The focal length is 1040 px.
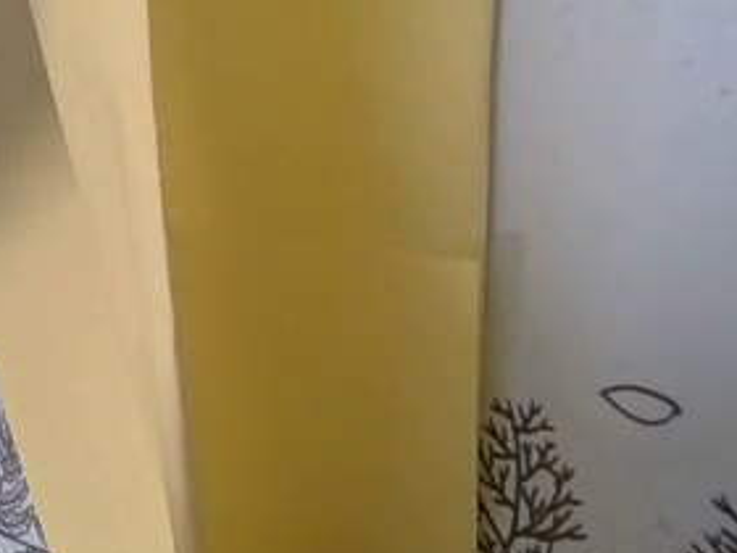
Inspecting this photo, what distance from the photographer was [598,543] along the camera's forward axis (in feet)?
0.256

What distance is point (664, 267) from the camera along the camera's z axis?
7.4cm

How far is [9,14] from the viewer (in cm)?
14.0

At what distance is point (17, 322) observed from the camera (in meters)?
0.139

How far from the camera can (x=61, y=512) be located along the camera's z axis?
131 mm

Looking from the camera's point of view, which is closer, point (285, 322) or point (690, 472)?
point (690, 472)

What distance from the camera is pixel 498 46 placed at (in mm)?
83

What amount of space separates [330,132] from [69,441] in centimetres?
6.1

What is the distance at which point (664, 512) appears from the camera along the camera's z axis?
0.244 ft

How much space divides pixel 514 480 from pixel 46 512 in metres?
0.075

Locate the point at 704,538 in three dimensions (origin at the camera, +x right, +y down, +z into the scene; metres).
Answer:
(0.022, 0.017, 0.073)

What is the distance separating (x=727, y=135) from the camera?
0.071 m

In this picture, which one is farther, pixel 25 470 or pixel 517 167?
pixel 25 470

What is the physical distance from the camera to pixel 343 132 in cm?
9.1

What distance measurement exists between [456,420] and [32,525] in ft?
0.259

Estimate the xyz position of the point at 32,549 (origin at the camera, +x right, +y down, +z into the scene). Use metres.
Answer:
(-0.047, 0.038, 0.140)

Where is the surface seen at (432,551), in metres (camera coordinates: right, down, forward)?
(0.005, 0.023, 0.088)

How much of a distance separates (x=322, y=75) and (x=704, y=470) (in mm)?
44

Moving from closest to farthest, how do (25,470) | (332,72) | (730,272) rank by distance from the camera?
(730,272), (332,72), (25,470)

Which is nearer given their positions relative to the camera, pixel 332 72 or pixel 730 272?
pixel 730 272

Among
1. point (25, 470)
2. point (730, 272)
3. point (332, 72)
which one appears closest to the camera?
point (730, 272)
